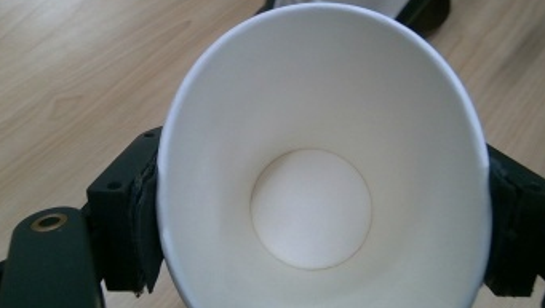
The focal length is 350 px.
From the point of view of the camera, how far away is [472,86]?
0.27m

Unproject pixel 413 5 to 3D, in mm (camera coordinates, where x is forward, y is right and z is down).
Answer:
(142, 58, -62)

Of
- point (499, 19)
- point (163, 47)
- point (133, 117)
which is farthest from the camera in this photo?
point (499, 19)

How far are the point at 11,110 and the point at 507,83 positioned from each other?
350 mm

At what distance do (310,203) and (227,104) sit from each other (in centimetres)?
6.4

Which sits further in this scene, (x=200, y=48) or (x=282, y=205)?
(x=200, y=48)

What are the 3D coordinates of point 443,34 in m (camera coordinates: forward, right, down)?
(0.287, 0.143, -0.100)

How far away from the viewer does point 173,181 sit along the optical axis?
0.251 ft

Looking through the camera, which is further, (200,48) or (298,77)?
(200,48)

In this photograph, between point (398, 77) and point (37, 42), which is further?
point (37, 42)

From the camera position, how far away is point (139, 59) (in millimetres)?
224

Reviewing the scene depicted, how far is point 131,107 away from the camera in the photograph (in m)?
0.21

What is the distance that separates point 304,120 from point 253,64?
36mm

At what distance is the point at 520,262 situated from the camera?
0.07 m

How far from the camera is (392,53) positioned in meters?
0.08

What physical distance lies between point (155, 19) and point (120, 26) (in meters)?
0.02

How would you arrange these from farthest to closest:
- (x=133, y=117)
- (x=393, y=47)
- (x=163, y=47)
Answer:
(x=163, y=47) → (x=133, y=117) → (x=393, y=47)

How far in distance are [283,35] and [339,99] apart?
27 millimetres

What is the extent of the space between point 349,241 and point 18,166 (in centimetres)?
17.6

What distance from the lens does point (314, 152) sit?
0.14m

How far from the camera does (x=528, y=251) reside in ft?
0.23

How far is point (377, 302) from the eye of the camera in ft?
0.28

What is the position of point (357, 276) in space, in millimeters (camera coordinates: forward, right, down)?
(100, 24, 35)
